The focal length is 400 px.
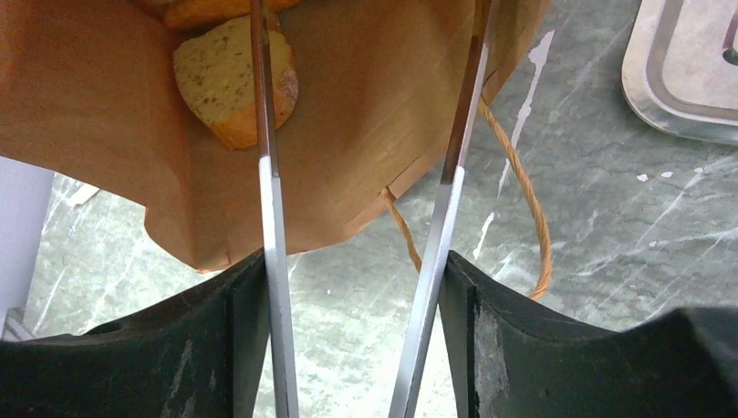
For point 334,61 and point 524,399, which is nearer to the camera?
point 524,399

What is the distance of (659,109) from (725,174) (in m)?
0.045

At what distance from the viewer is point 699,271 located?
19.5cm

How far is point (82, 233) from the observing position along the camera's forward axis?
448 mm

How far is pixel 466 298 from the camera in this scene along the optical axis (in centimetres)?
10.2

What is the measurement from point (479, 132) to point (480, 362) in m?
0.184

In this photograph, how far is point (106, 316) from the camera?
1.384 ft

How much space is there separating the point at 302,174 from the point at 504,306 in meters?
0.209

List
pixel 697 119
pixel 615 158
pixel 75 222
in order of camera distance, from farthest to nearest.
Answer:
pixel 75 222, pixel 615 158, pixel 697 119

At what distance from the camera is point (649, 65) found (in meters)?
0.203

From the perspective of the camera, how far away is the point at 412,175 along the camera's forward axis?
0.814 feet

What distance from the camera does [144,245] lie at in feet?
1.303

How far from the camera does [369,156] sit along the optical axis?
262 mm

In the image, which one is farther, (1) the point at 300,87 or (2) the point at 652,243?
(1) the point at 300,87

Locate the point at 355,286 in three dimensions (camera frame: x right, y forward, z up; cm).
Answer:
(-1.0, 28.5, -5.5)

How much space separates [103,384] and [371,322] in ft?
0.759

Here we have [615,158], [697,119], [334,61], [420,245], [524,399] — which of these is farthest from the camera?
[334,61]

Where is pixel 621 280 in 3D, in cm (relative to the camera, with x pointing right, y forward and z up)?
(13.6, 21.0, -3.9)

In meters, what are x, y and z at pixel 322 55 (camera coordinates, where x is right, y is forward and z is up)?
(-0.034, 0.290, 0.113)

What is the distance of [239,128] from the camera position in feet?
0.875

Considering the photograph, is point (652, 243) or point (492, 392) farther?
point (652, 243)

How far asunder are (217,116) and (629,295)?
26.8 centimetres

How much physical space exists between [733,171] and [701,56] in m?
0.060
